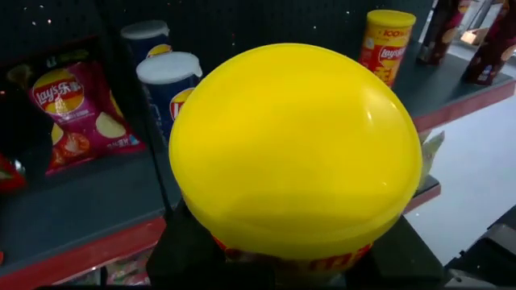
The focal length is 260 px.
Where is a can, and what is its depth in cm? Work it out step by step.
Position in the image: (389, 22)
Edges: (364, 38), (404, 51)
Apparent size = √((404 - 364)² + (51 - 38)²) = 42 px
True size ≈ 6.6 cm
Depth = focal length · true size / apparent size = 260 · 6.6 / 42 = 40.9 cm
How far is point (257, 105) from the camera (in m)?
0.071
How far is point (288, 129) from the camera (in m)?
0.068
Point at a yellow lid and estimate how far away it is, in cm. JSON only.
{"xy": [294, 150], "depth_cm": 6.6}
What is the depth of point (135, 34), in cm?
39.2
